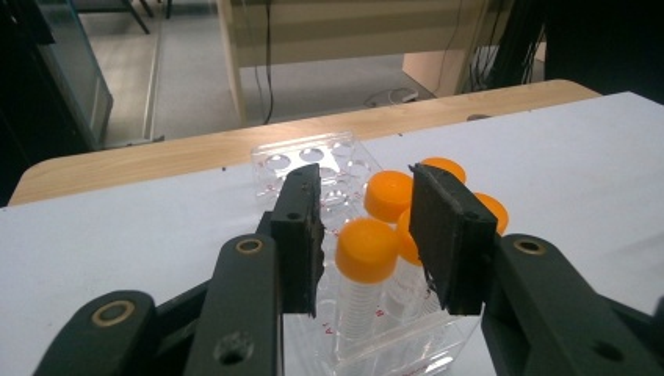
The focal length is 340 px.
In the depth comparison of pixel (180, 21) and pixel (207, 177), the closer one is pixel (207, 177).
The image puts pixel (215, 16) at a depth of three hundred twenty-two centimetres.
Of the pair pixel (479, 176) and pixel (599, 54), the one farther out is pixel (599, 54).
